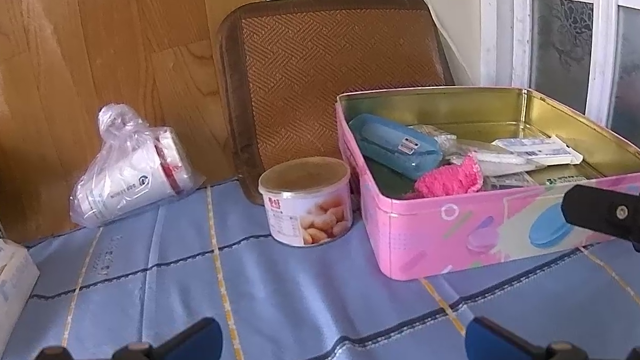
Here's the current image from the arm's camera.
The small can at 306,201 less wide than 46 millimetres?
Answer: No
How much is the distance from the pink knitted cloth at 450,180 to the blue case at 395,146 in mm? Roughly is fine. Spell it out.
Answer: One hundred twenty-two millimetres
I want to know how far the cloth-covered table at 340,321 is from the camera. Answer in mm. Roughly is fine. Spell it out.
Answer: Two hundred sixty-nine millimetres
Of the two, the pink knitted cloth at 450,180 and the pink tin at 470,232, which one is farther back?
Answer: The pink knitted cloth
